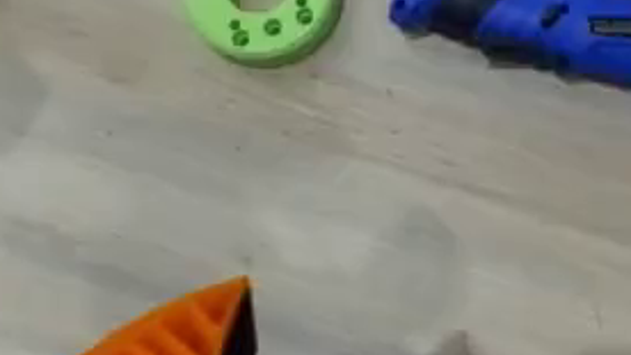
Operator: What's the camera depth reading for the spot at (298,211), in millimeters? Answer in a sentence.
Robot: The photo places the spot at (298,211) at a depth of 487 millimetres.
Operator: What's the camera depth reading for the spot at (10,10), in millimeters? Answer in a sentence.
Robot: The photo places the spot at (10,10) at a depth of 549 millimetres.
Operator: What's the camera depth reading for the spot at (549,275), in millimeters? Answer in a sentence.
Robot: The photo places the spot at (549,275) at a depth of 449 millimetres.
Operator: What's the camera depth reading for the spot at (76,24), in millimeters? Answer in a sentence.
Robot: The photo places the spot at (76,24) at a depth of 539 millimetres.
Operator: What's the camera depth reading for the spot at (586,28), in millimeters? Answer in a sentence.
Robot: The photo places the spot at (586,28) at a depth of 431 millimetres.
Operator: What's the camera depth reading for the spot at (97,282), in millimeters? Answer in a sentence.
Robot: The photo places the spot at (97,282) at a depth of 504 millimetres.
Operator: How far away does the spot at (497,202) sit from the point where this was shot, in millimeters? Answer in a sentence.
Robot: The camera sees the spot at (497,202) at a depth of 464 millimetres.
